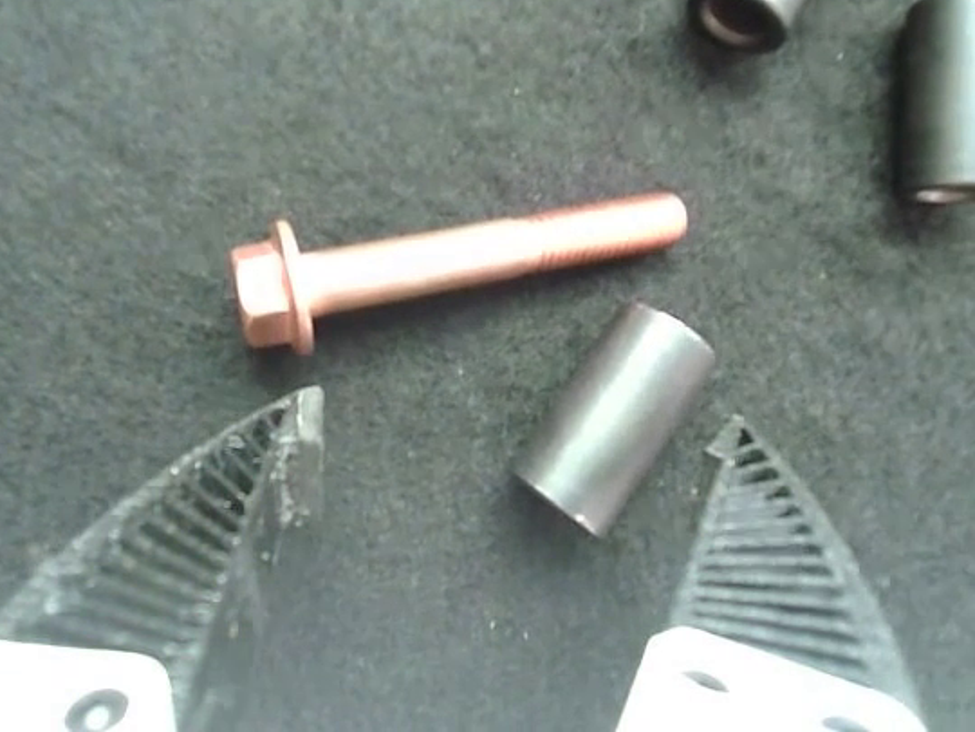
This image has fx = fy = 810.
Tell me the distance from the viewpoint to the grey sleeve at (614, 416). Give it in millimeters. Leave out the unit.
137

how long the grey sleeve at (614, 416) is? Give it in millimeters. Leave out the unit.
39

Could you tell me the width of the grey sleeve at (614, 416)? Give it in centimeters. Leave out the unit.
1.9

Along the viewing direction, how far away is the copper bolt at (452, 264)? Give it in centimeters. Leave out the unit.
14.7

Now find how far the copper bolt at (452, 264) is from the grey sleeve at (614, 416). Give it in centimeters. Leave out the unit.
3.9

